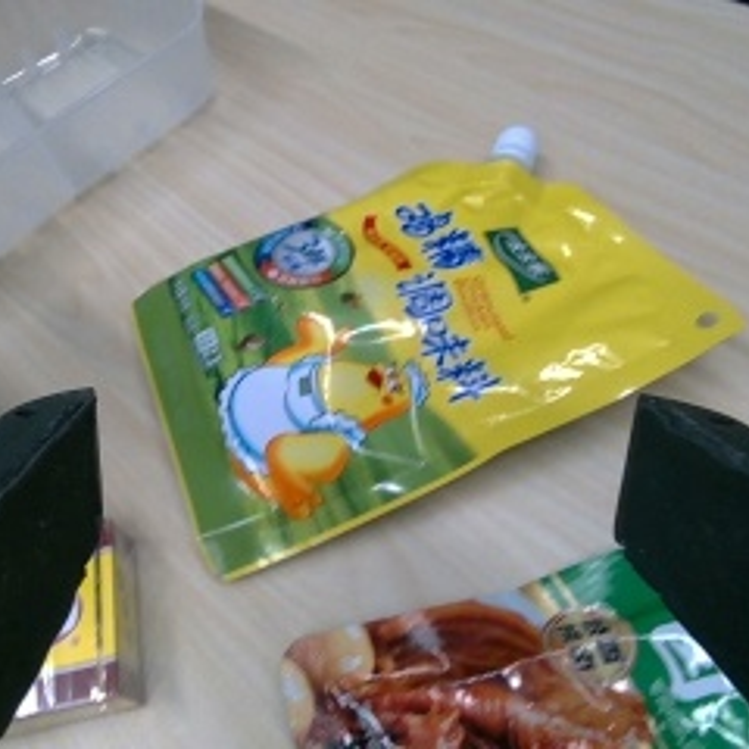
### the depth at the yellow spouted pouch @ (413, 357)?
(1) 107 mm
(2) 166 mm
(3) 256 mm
(3)

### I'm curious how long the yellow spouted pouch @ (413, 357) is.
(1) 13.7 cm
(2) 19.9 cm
(2)

